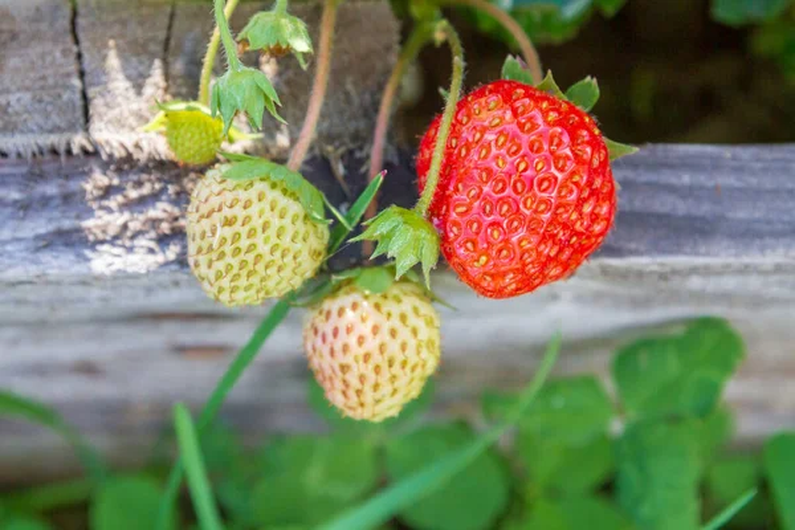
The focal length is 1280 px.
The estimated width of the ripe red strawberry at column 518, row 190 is 3 centimetres.
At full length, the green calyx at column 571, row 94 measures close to 3 centimetres.
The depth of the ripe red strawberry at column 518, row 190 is 21 centimetres.
